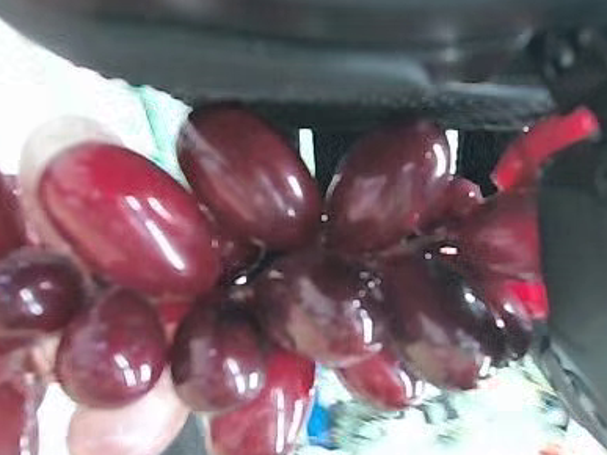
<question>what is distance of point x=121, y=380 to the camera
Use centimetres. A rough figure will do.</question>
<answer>10 centimetres</answer>
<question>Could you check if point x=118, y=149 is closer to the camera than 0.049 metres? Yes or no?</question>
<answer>No</answer>
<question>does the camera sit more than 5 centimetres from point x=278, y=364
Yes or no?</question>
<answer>Yes</answer>
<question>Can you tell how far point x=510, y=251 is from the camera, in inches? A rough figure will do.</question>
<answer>3 inches</answer>
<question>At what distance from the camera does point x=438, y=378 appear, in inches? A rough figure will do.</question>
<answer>4 inches</answer>
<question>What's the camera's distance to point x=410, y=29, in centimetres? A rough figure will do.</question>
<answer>5 centimetres</answer>
